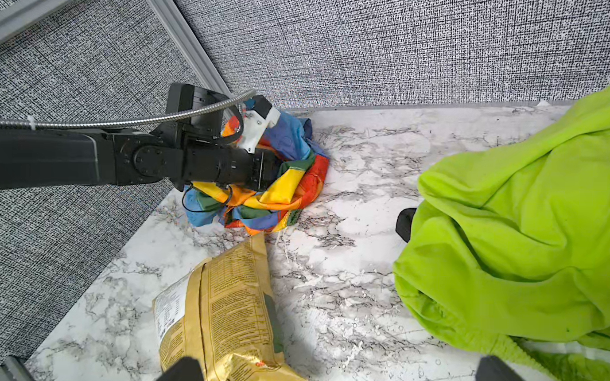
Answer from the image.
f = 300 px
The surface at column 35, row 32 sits 650 mm from the camera.
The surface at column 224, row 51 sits 863 mm from the camera.
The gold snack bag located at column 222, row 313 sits 383 mm from the camera.
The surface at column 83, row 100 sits 716 mm from the camera.
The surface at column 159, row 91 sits 837 mm from the camera.
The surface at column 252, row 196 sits 525 mm from the camera.
